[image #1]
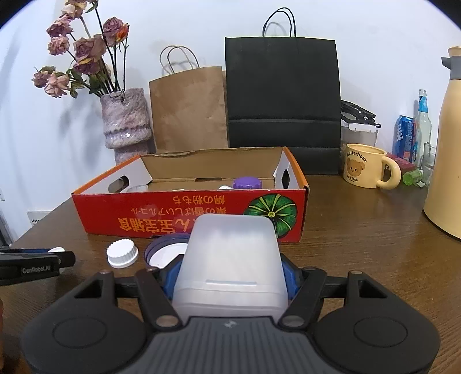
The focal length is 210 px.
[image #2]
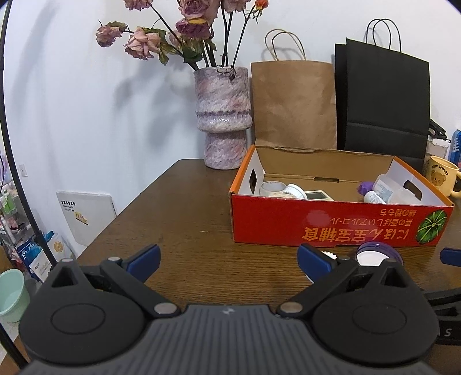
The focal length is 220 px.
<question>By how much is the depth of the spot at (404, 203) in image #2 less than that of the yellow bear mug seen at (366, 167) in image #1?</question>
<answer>4.6 inches.</answer>
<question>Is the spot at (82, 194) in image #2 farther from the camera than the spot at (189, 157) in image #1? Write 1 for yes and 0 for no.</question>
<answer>1</answer>
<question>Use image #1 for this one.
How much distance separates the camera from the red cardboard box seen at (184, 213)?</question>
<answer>9.5 inches.</answer>
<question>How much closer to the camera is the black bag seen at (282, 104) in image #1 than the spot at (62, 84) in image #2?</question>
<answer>6.9 inches.</answer>
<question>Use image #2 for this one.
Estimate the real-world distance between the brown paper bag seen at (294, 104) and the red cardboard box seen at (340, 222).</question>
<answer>13.2 inches.</answer>
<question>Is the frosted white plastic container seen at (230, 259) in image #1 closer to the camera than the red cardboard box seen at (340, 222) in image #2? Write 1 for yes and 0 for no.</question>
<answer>1</answer>
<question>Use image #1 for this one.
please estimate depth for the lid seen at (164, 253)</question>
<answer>9.4 inches.</answer>
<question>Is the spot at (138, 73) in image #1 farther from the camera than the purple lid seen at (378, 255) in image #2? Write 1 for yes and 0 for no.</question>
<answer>1</answer>
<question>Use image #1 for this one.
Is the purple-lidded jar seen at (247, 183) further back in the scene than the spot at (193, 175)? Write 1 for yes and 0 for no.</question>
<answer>0</answer>
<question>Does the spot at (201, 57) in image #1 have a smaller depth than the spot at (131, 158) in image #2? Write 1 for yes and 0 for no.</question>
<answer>1</answer>
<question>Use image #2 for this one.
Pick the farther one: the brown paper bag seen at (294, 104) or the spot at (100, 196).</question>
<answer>The spot at (100, 196).</answer>
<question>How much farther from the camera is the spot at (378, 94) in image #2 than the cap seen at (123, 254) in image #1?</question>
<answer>5.5 inches.</answer>
